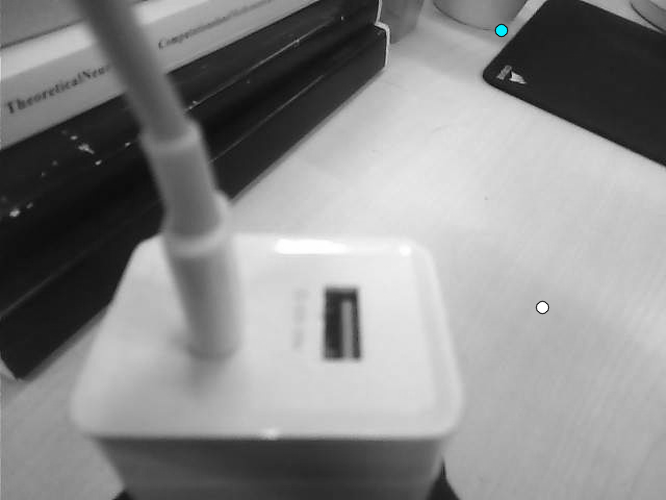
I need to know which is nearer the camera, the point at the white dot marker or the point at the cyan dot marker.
the point at the white dot marker
